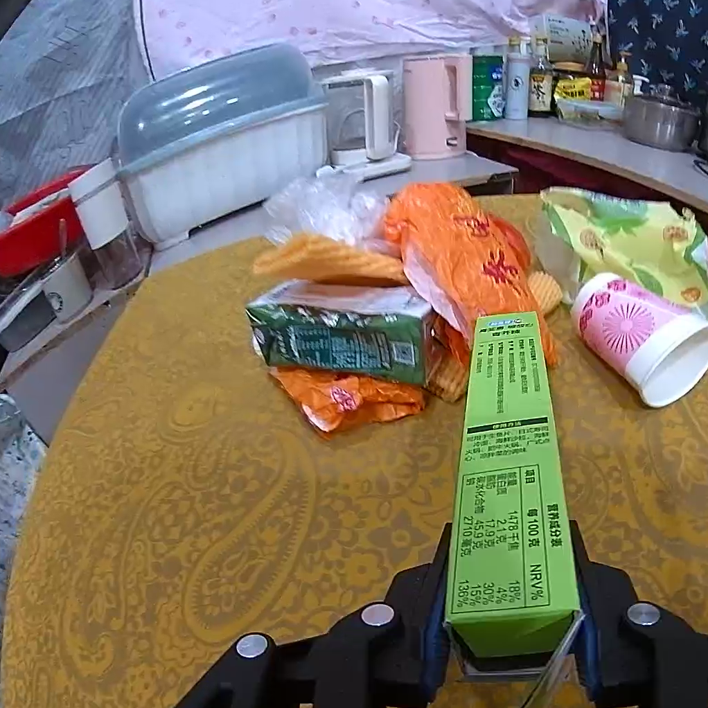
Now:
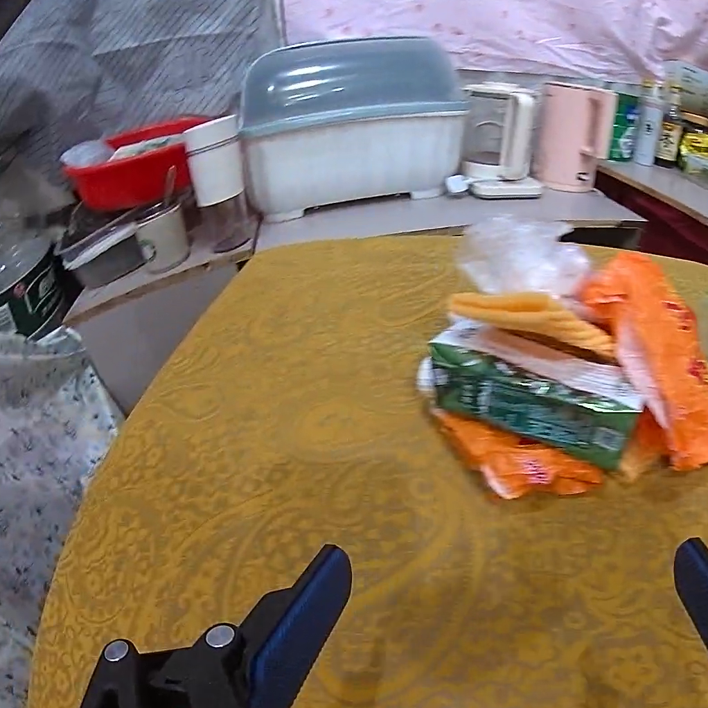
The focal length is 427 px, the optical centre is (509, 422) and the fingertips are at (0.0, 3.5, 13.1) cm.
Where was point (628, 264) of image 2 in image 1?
[413, 191]
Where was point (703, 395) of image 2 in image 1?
[506, 293]
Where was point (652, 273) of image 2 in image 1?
[439, 193]
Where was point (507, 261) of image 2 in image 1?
[303, 219]
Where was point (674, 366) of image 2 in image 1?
[465, 270]
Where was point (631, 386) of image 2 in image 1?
[420, 299]
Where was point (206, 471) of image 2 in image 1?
[105, 472]
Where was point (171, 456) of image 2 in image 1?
[80, 469]
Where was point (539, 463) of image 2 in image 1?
[344, 390]
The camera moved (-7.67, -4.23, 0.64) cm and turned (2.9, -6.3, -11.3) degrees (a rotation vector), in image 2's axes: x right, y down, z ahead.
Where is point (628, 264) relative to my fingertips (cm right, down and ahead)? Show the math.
In image 1: (413, 191)
Lens distortion: too large to triangulate
Depth by eye ≈ 23.6 cm
Right of the camera ≈ 7.1 cm
Down from the camera ≈ -9.4 cm
Offset = (right, down, depth) − fingertips = (7.1, -9.4, 23.6) − (0.0, 3.5, 13.1) = (7.1, -12.9, 10.5) cm
Would closing now pinch that exact spot? no
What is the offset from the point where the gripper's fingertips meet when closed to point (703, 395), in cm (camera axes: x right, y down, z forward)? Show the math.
In image 1: (506, 293)
Lens distortion: too large to triangulate
Depth by eye ≈ 23.4 cm
Right of the camera ≈ 11.5 cm
Down from the camera ≈ -1.6 cm
Offset = (right, down, depth) − fingertips = (11.5, -1.6, 23.4) − (0.0, 3.5, 13.1) = (11.5, -5.1, 10.3) cm
Would closing now pinch that exact spot? no
